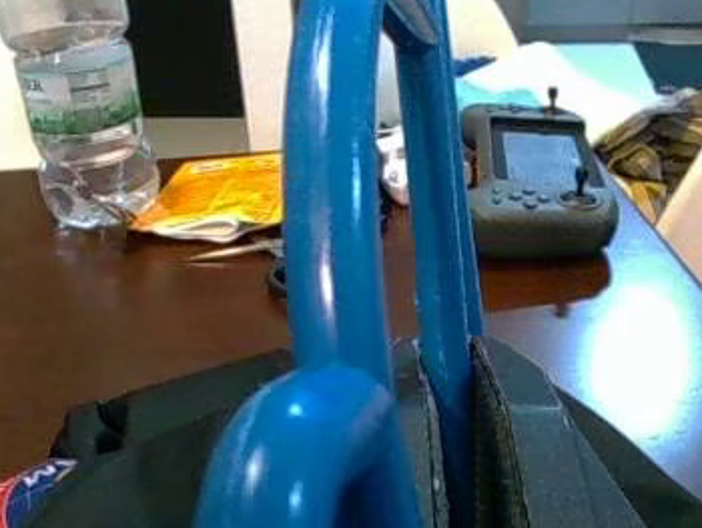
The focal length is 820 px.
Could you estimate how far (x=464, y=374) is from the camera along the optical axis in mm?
99

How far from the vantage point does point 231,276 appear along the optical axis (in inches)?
20.31

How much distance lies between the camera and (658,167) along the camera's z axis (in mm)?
1195

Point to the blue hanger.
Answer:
(372, 201)

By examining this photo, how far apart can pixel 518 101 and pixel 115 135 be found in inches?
30.45

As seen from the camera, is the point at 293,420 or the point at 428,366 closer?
the point at 293,420

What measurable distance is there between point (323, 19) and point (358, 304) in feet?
0.083

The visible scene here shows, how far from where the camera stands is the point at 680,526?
0.894 ft

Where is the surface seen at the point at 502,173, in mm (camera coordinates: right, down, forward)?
(99, -59, 531)

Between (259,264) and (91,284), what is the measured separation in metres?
0.107

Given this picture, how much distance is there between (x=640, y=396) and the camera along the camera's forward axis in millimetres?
377

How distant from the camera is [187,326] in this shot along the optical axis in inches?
18.33

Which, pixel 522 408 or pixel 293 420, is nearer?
pixel 293 420

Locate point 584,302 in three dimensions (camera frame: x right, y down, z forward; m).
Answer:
(0.131, 0.021, 0.456)

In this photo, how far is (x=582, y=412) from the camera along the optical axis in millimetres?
320

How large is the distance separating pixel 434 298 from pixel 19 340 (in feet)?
1.361

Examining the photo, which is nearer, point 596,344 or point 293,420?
point 293,420

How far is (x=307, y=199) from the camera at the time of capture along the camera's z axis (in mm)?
63
